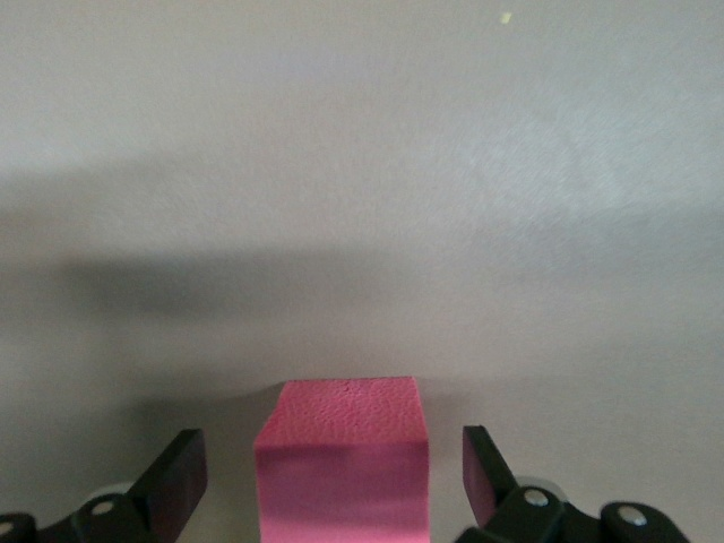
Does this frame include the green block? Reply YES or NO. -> NO
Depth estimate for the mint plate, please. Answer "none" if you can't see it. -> none
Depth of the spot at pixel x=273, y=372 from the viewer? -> 20.2 centimeters
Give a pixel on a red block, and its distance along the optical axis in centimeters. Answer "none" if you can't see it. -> x=343, y=458, 14.0 centimeters
